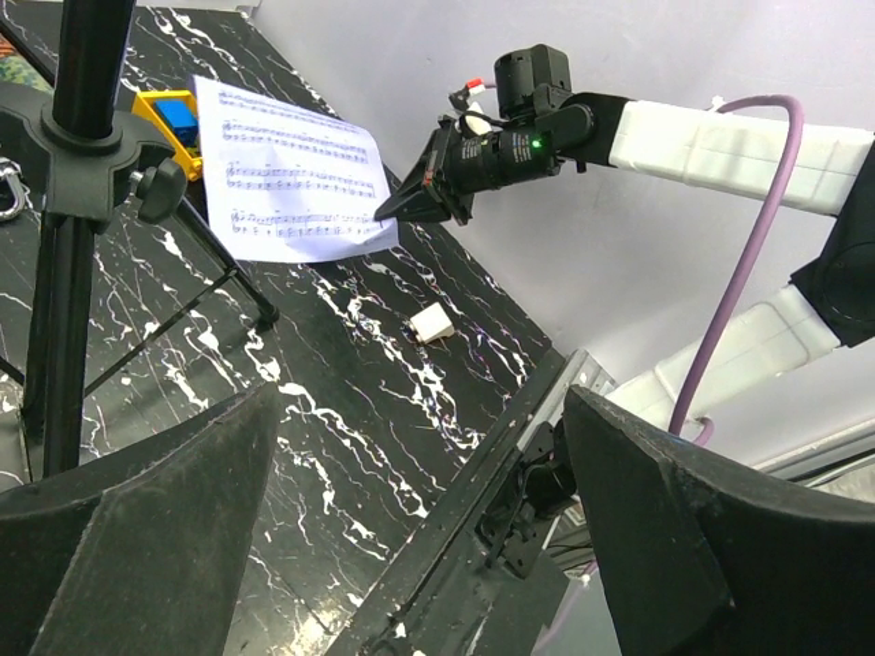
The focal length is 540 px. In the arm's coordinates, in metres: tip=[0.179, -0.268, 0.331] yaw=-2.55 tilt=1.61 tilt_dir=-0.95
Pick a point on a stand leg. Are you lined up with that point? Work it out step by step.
Stand leg: at (74, 235)
Where the gripper would land if lowered vertically: (156, 634)
Gap right in the image ≈ -0.110 m
Gap up in the image ≈ 0.074 m
Image right, in the arm's axes = (cos(yaw), sin(yaw)) = (cos(-2.55), sin(-2.55)) = (-0.830, -0.558)
Image up, in the arm's axes = (-sin(yaw), cos(yaw)) = (0.558, -0.830)
Move = gap right * image right + gap up * image up = -0.110 * (-0.830, -0.558) + 0.074 * (0.558, -0.830) = (0.133, 0.000) m
Goal = tip + move = (0.179, -0.268) + (0.133, 0.000) = (0.312, -0.268) m
Length of the move = sqrt(0.133^2 + 0.000^2) = 0.133 m
Lined up (within 0.02 m)? 0.133 >= 0.02, so no
